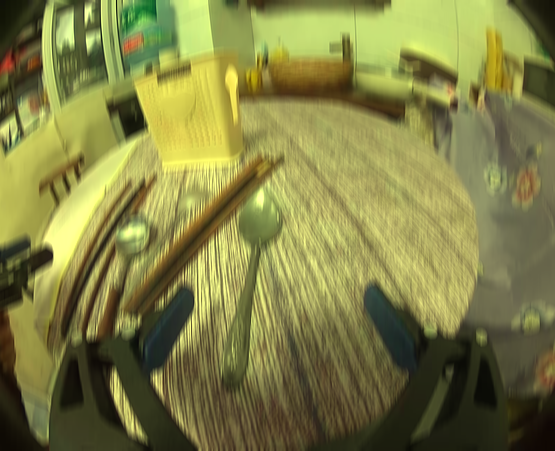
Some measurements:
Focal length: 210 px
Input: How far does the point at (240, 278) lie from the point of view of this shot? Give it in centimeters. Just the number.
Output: 15
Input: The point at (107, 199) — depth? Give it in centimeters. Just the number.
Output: 25
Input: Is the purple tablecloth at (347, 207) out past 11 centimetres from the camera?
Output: yes
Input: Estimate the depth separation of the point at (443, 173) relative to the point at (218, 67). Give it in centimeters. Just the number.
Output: 6
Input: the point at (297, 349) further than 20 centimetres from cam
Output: no
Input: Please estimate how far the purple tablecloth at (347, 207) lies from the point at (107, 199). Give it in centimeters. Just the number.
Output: 34
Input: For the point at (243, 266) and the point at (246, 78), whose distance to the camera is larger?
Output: point at (246, 78)
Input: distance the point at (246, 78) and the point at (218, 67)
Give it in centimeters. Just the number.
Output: 98
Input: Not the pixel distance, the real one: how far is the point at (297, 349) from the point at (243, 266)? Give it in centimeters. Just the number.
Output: 7
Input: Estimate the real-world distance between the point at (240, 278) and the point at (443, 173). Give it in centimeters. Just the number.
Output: 31
